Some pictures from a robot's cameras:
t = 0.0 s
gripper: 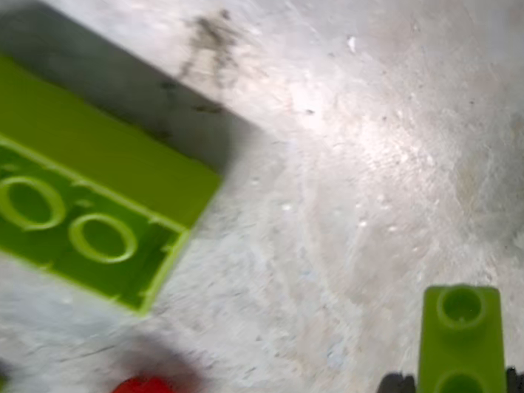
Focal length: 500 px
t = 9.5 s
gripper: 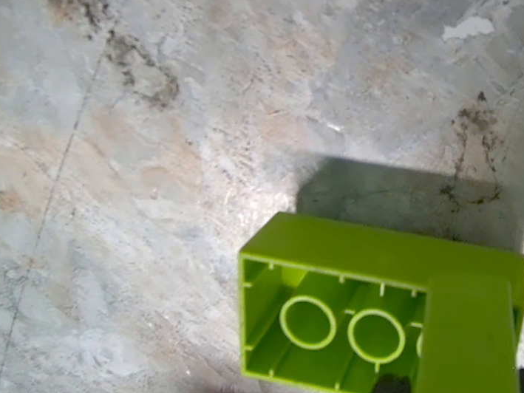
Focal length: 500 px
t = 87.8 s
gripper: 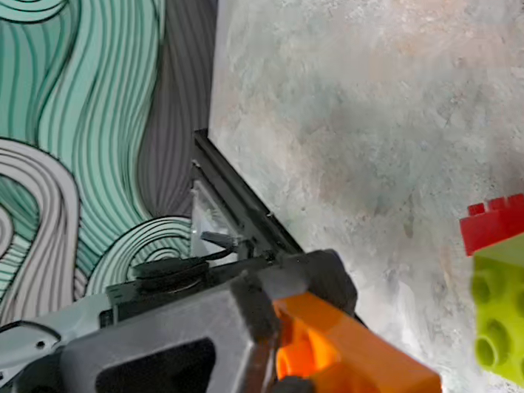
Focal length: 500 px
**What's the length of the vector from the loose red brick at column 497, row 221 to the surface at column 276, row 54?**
Roughly 13.7 inches in a straight line.

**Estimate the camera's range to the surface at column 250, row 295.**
I'd say 5.1 inches.

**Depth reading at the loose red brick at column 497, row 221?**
Somewhere near 9.2 inches.

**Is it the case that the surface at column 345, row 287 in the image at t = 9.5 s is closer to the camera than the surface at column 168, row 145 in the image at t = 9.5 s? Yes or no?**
yes

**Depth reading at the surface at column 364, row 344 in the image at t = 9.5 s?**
4.6 inches from the camera.

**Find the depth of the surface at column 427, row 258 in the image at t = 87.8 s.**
That's 12.8 inches.

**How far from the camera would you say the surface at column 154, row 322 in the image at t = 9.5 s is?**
Maybe 6.9 inches.

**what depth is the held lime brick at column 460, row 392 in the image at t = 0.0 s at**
It's 3.2 inches away.

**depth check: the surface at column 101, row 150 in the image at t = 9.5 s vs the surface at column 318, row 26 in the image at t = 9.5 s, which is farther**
The surface at column 101, row 150 in the image at t = 9.5 s lies farther out.

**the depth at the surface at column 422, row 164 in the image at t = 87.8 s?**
12.5 inches from the camera.

